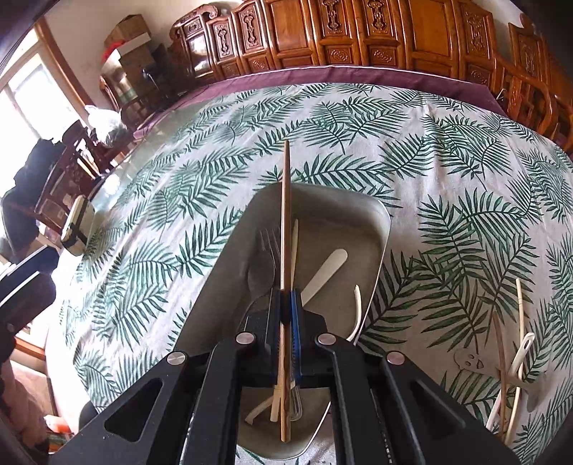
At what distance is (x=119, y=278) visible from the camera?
28.2 centimetres

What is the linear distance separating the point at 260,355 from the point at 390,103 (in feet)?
1.493

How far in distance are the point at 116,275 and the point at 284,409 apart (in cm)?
34.2

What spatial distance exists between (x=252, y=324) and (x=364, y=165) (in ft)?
0.804

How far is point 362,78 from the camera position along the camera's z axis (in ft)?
2.162

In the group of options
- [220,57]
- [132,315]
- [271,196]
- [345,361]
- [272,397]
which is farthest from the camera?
[220,57]

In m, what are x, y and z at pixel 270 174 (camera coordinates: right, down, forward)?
(-0.020, -0.093, 0.295)

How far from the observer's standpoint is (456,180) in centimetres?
21.1

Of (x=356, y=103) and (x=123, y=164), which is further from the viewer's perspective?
(x=123, y=164)

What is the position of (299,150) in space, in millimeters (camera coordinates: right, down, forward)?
(21, -136, 308)

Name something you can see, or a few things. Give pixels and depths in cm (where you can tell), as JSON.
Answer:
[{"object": "brown chopstick", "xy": [285, 215], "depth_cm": 14.7}, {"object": "pale flat wooden utensil", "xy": [326, 268], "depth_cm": 19.5}, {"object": "metal tray", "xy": [383, 222], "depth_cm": 15.9}, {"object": "pale chopstick", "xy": [294, 243]}, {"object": "palm-leaf tablecloth", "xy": [448, 150], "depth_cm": 23.7}, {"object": "small white box", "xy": [77, 229]}]

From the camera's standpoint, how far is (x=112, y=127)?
1.137 m

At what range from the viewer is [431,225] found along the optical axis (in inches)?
7.63

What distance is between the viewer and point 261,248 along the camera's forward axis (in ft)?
0.719

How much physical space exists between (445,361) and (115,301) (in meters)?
0.423

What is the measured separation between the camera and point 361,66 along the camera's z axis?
74.5 cm

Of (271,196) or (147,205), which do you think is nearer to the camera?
(271,196)

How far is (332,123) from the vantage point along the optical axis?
1.070ft
